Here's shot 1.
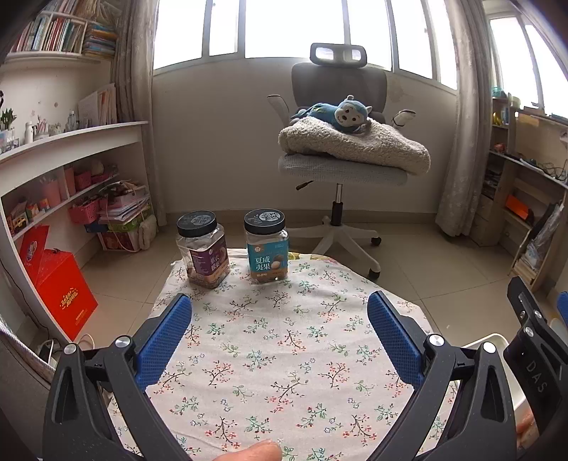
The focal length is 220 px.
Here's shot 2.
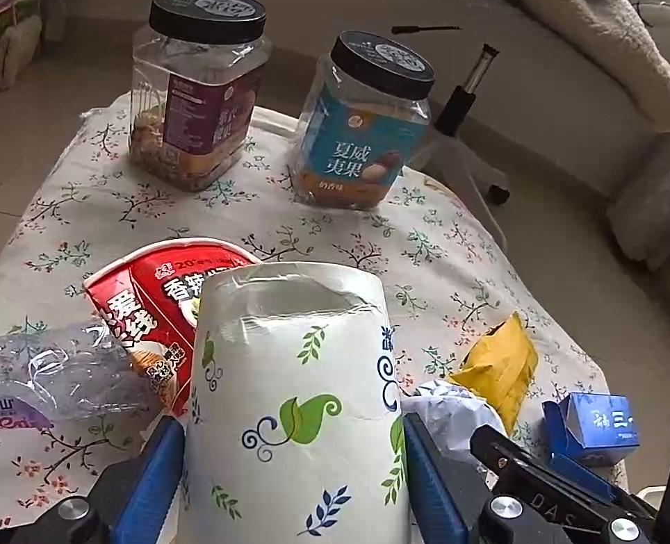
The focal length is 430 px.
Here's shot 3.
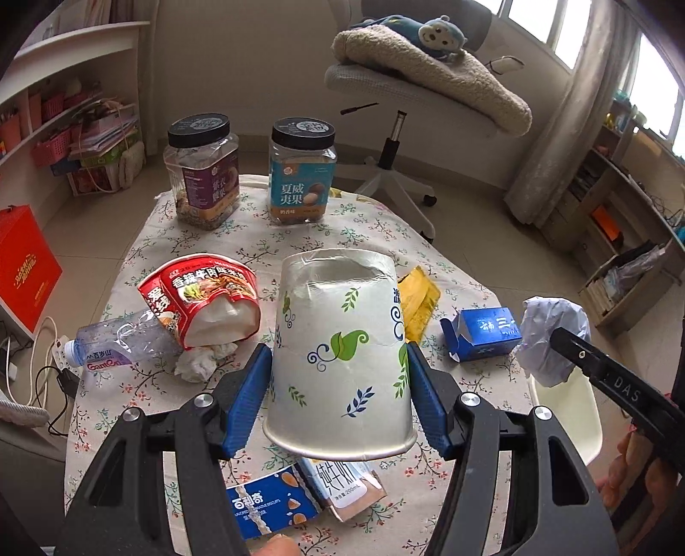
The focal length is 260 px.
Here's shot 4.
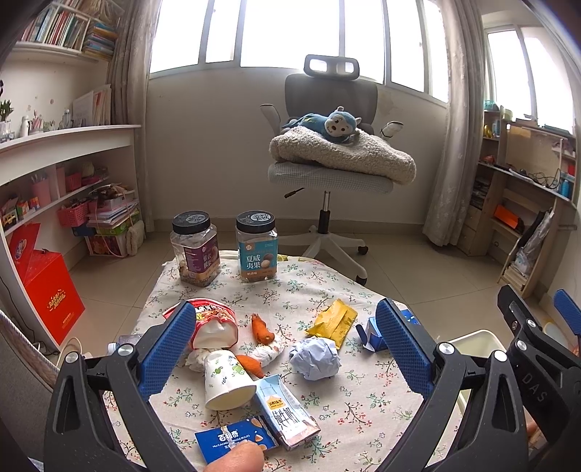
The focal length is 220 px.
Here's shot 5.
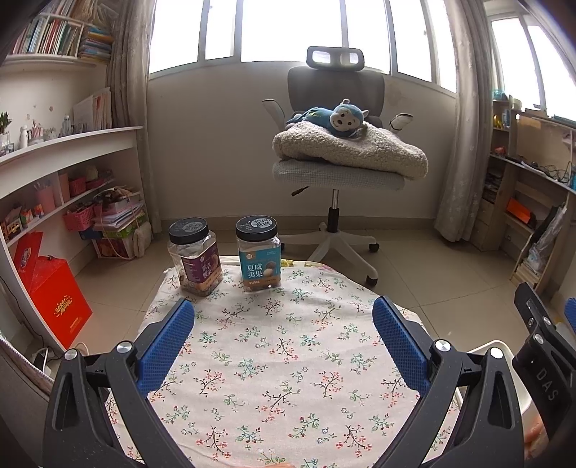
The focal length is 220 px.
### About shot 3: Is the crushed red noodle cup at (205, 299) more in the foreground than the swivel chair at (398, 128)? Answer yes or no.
yes

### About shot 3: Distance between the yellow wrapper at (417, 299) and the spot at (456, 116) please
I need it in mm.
Approximately 494 mm.

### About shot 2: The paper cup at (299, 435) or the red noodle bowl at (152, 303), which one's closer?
The paper cup, I think.

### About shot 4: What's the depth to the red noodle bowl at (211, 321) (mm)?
The red noodle bowl at (211, 321) sits about 332 mm away.

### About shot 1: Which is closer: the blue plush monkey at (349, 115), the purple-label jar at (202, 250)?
The purple-label jar.

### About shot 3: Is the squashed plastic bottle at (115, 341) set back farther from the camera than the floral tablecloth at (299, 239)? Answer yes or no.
no

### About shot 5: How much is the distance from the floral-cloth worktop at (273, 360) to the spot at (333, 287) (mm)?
I get 251 mm.

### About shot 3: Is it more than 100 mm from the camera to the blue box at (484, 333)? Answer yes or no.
yes

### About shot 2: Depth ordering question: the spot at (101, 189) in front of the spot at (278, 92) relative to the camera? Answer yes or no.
yes

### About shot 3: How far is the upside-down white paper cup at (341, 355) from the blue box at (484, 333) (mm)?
I'd say 295 mm.

